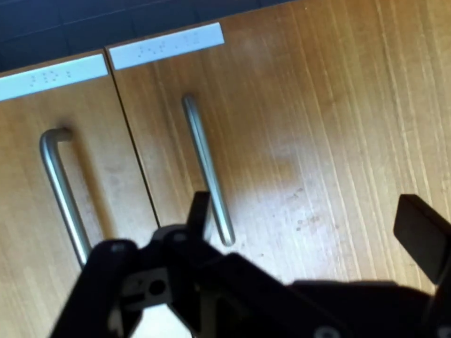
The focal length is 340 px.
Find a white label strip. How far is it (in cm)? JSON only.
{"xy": [142, 52], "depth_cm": 23.2}
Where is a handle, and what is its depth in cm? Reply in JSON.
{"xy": [56, 135], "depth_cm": 21.7}
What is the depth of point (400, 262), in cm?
26.1
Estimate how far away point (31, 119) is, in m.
0.234
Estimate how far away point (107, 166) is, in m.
0.241
